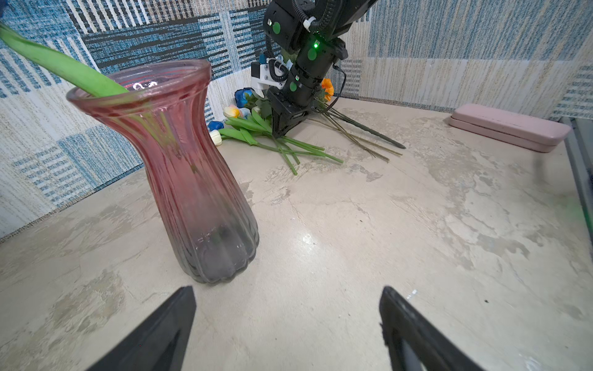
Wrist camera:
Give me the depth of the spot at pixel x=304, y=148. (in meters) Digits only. 0.464
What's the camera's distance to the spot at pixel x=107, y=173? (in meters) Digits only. 0.483
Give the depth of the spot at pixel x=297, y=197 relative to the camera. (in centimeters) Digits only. 35.6
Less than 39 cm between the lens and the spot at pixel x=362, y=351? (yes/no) yes
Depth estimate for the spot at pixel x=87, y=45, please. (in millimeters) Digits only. 400
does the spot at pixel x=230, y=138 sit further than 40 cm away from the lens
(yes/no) yes
